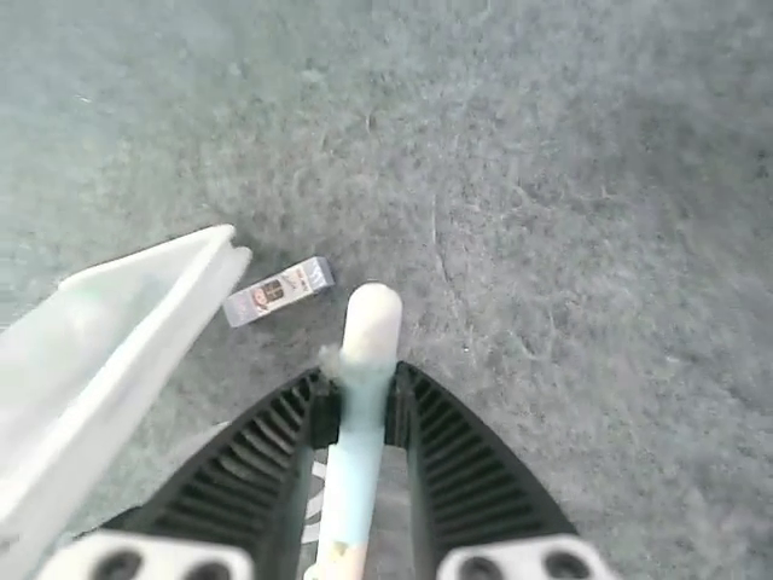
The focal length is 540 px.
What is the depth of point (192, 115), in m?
0.32
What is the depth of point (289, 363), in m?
0.30
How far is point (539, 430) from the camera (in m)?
0.27
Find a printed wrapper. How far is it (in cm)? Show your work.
Pixel: (278, 290)
Endpoints: (225, 315), (329, 268)
Span in the image = sqrt((329 - 225)^2 + (315 - 268)^2) = 114 px
Physical span ≈ 6.5 cm
Depth = focal length * physical span / span in the image = 540 * 6.5 / 114 = 30.8 cm
